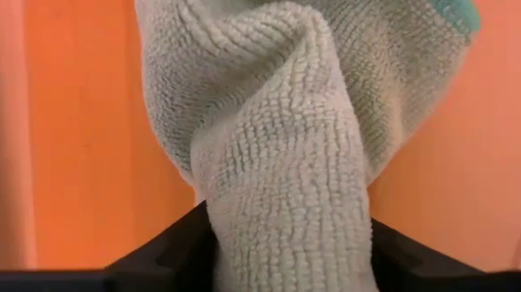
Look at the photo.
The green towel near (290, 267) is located 5 centimetres from the end effector's fingertips.
